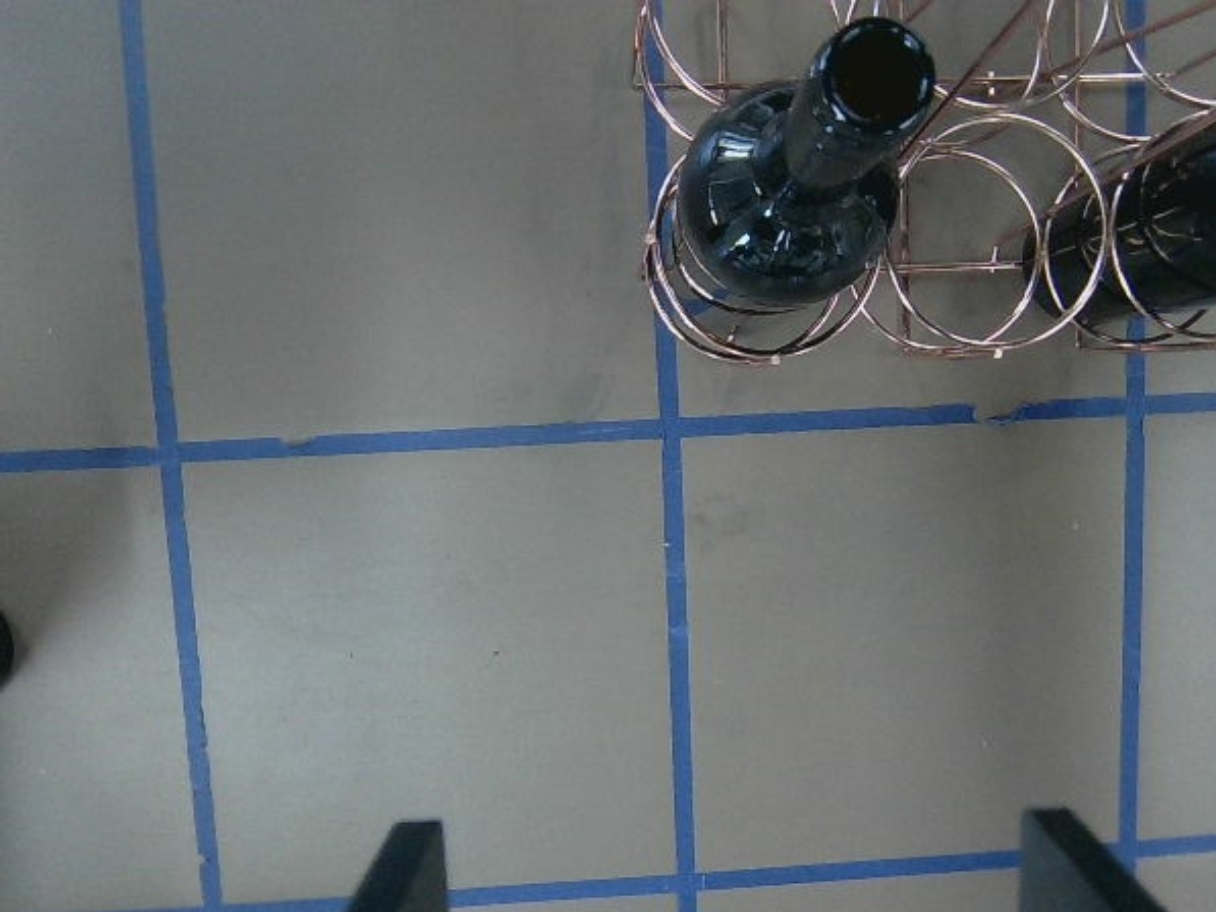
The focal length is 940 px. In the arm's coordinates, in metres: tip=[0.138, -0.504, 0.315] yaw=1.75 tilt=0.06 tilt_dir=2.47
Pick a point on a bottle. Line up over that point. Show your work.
Bottle: at (785, 208)
Where the gripper would land: (657, 568)
Gap right in the picture ≈ 0.033 m
Gap up in the picture ≈ 0.134 m
Picture right, in the arm's axes = (cos(yaw), sin(yaw)) = (cos(1.75), sin(1.75)) = (-0.178, 0.984)
Picture up, in the arm's axes = (-sin(yaw), cos(yaw)) = (-0.984, -0.178)
Move = gap right · picture right + gap up · picture up = 0.033 · (-0.178, 0.984) + 0.134 · (-0.984, -0.178) = (-0.138, 0.009) m
New position = tip + move = (0.138, -0.504) + (-0.138, 0.009) = (0.000, -0.495) m
Length of the move = √((-0.138)² + 0.009²) = 0.138 m
Lined up before moving (within 0.02 m)? 0.138 ≥ 0.02, so no
